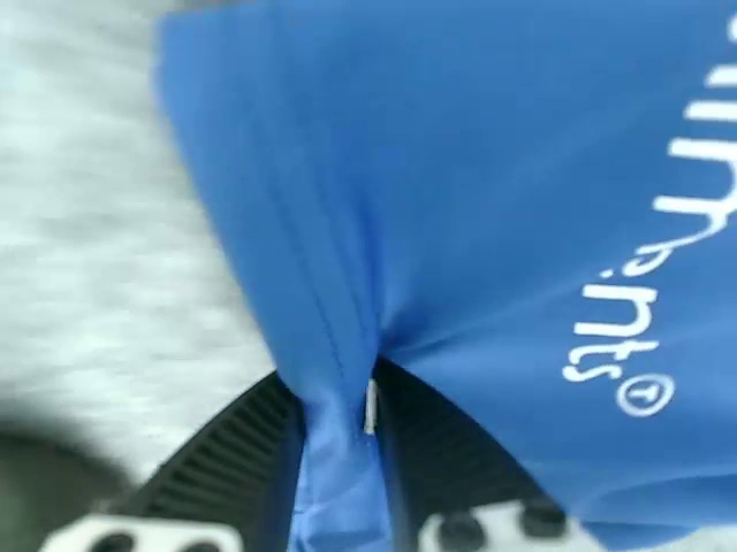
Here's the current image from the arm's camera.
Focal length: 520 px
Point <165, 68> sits 83 mm from the camera.
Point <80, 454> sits 130 mm from the camera.
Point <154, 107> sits 86 mm from the camera.
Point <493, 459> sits 93 mm from the camera.
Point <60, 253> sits 101 mm from the camera.
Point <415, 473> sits 92 mm from the camera.
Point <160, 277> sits 106 mm from the camera.
